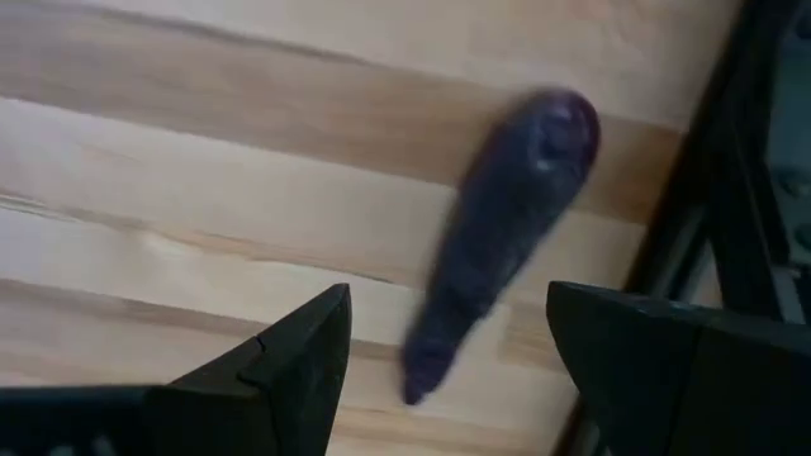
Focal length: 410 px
**Question:** Estimate the physical length of the purple eggplant at [508, 228] from the picture.
**Answer:** 0.142 metres

